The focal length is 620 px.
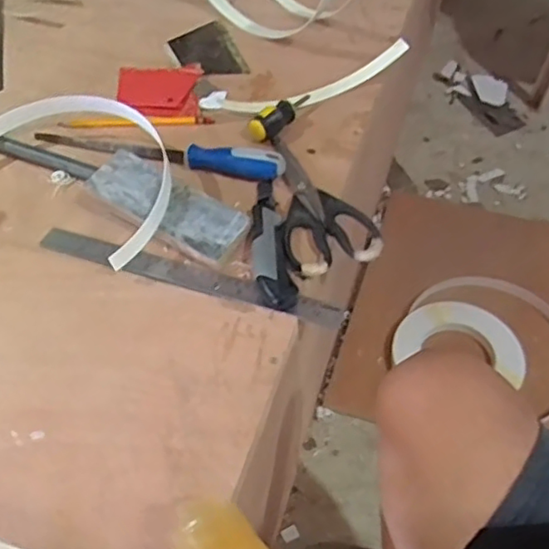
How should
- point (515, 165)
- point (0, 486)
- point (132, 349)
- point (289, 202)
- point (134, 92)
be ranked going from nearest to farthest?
point (0, 486)
point (132, 349)
point (289, 202)
point (134, 92)
point (515, 165)

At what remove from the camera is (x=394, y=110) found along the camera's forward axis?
51.95 inches

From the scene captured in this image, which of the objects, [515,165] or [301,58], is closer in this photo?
[301,58]

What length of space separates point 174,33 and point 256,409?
59.7cm

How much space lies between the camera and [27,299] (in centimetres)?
60.1

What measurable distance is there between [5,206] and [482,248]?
752mm

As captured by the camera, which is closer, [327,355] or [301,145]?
[301,145]

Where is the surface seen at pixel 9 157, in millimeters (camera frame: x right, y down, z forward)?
(-312, -137, 730)

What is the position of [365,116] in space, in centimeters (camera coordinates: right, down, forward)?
(11.0, -19.2, 76.8)

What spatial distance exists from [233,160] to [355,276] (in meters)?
0.43

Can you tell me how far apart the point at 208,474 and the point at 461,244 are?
727 mm

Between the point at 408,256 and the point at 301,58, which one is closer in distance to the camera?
the point at 301,58

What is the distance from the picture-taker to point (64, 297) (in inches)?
23.66

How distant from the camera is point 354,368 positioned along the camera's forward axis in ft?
3.15

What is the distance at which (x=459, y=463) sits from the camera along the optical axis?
443 millimetres

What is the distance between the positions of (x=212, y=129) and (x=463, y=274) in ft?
1.71

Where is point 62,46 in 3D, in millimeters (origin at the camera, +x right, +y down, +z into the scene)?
(-294, -315, 870)

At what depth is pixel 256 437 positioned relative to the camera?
0.51m

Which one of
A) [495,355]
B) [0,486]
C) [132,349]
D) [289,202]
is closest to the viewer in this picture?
[0,486]

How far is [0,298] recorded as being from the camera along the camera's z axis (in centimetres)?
60.4

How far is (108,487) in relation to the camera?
0.48 meters

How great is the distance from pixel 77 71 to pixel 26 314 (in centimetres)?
39.2

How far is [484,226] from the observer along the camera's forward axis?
109.0cm
